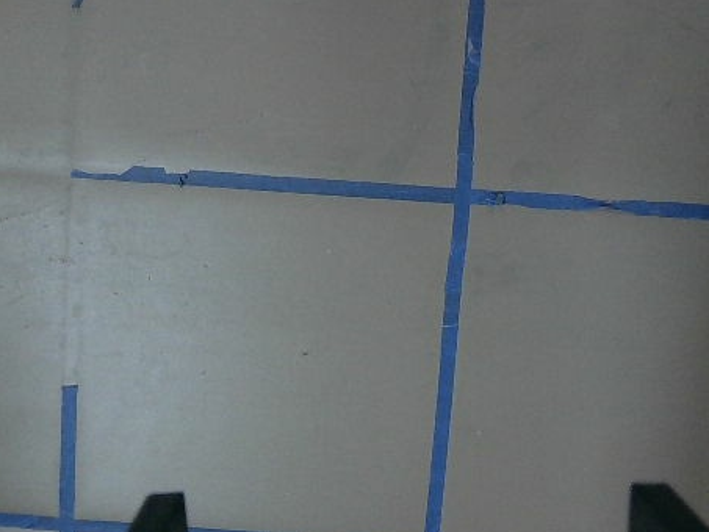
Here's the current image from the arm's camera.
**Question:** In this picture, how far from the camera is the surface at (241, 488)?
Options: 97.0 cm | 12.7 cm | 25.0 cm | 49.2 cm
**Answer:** 49.2 cm

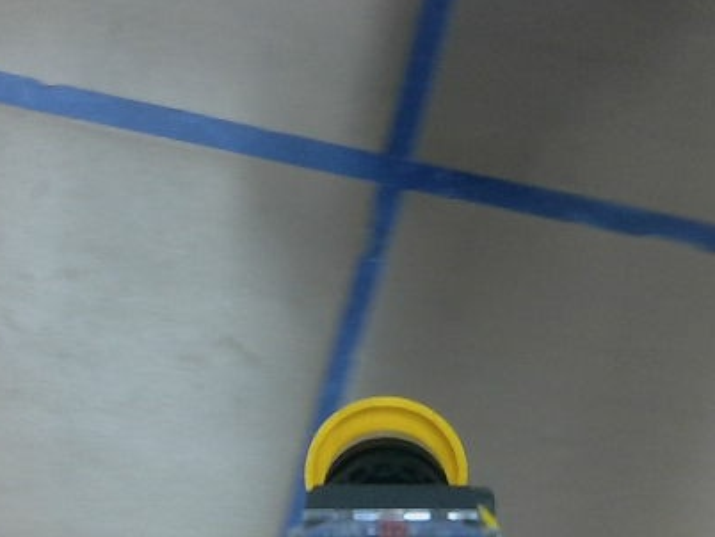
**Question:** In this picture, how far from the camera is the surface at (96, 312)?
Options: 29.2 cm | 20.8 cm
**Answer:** 29.2 cm

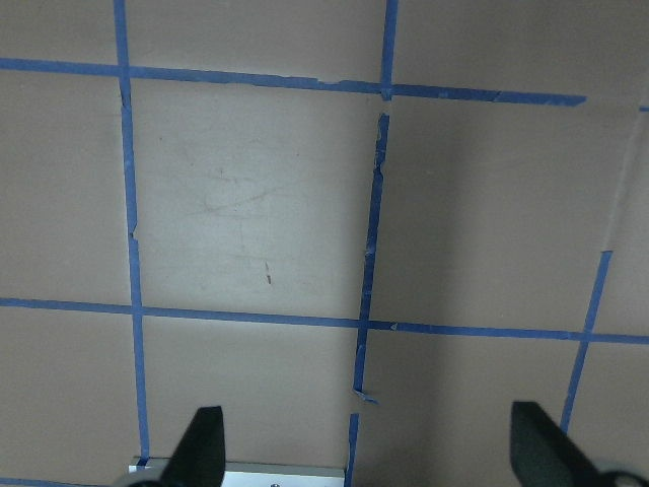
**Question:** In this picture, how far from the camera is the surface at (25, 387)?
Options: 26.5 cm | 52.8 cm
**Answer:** 52.8 cm

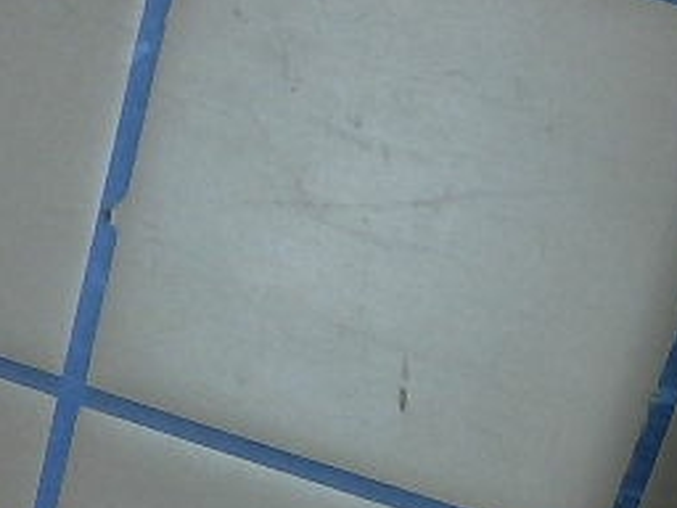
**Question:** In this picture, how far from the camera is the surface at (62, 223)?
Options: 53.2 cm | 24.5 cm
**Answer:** 53.2 cm

